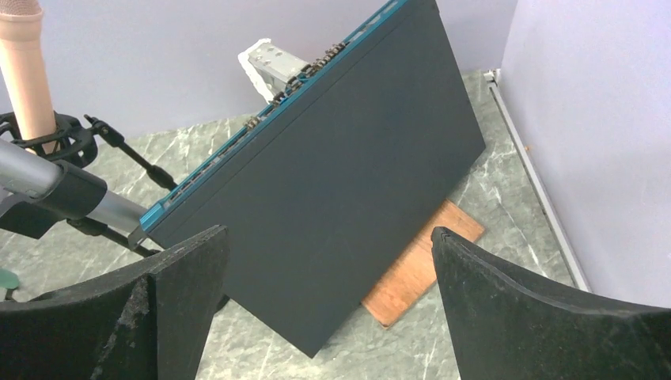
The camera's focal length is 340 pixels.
[request] Which direction and how far sideways to align the fingertips with the wooden board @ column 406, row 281? Report lengths in m. Return JSON. Count right as positive.
[reply] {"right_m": 0.103}
[request] Looking at the image, how far left or right of the fingertips is the peach-coloured microphone? Report lengths in m. Return JSON. Positive means right.
[reply] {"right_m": -0.310}
[request] How far must I push the gripper forward so the fingertips line up with the wooden board? Report lengths in m. Return JSON.
[reply] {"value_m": 0.147}
